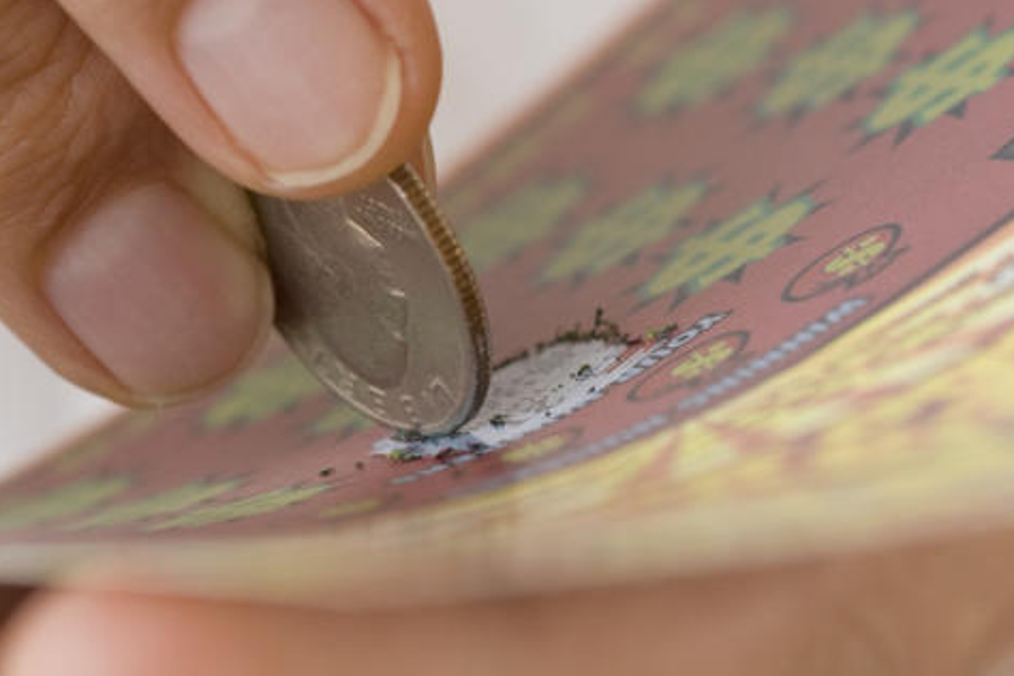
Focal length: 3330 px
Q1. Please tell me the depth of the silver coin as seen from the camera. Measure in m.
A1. 0.210 m

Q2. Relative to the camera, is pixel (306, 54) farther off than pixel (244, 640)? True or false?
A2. true

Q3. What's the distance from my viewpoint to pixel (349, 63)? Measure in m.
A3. 0.196 m

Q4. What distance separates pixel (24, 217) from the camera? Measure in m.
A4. 0.210 m

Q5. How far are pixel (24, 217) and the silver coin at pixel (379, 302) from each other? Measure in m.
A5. 0.023 m

